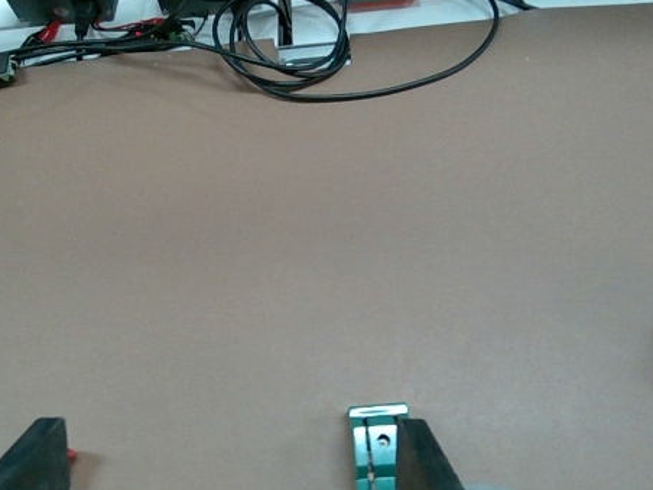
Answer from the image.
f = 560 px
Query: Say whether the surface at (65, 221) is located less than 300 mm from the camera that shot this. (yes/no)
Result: No.
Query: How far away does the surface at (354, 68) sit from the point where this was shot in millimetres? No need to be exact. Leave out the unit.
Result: 590
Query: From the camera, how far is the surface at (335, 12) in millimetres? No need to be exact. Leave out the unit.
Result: 612
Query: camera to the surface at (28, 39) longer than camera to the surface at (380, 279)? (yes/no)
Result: Yes.
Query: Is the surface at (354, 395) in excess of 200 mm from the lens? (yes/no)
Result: Yes.
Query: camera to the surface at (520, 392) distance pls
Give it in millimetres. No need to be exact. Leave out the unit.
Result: 442
